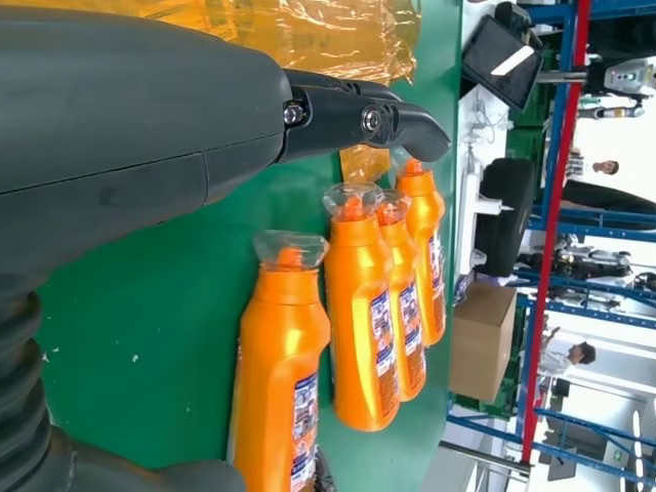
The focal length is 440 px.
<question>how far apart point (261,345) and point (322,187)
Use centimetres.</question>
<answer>18.8 centimetres</answer>
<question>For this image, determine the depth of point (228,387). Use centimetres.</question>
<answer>39.2 centimetres</answer>
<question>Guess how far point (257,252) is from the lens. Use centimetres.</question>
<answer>39.1 centimetres</answer>
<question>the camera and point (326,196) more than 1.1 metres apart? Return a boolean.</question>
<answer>false</answer>
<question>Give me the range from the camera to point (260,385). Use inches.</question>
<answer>14.4 inches</answer>
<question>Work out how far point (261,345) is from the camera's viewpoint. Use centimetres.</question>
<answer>36.6 centimetres</answer>
